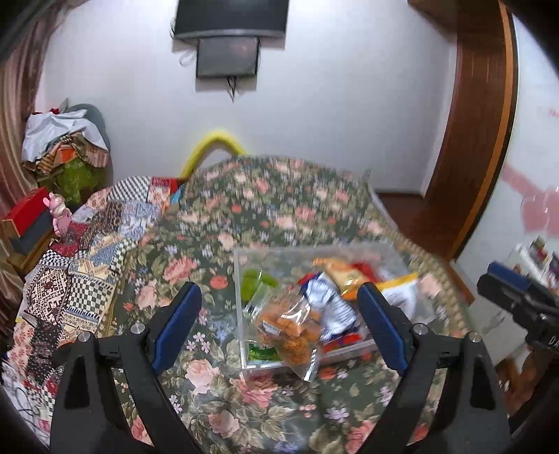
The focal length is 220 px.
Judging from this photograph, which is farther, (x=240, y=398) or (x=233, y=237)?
(x=233, y=237)

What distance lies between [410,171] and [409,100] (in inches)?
30.22

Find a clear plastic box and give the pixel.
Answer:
(240, 300)

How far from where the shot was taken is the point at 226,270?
34.2 centimetres

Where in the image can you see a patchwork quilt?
(87, 251)

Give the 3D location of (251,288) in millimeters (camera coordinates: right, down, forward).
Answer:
(-36, 77, 255)

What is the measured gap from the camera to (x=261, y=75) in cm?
118.4

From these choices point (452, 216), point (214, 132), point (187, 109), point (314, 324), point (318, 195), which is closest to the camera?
point (314, 324)

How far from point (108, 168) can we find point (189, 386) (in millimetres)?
1700

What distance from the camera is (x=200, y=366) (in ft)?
0.703

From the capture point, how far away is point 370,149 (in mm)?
1694

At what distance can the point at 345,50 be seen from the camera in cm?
112.9

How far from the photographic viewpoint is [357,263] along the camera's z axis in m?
0.306

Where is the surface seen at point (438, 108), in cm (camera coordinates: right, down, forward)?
(160.4, -119.6, 149.0)

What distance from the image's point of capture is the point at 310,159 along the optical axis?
1.651m

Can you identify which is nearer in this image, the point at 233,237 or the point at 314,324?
the point at 314,324

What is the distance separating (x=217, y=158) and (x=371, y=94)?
131.1 centimetres

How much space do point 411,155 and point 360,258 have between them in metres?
2.035

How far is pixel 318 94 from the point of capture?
1.333 metres
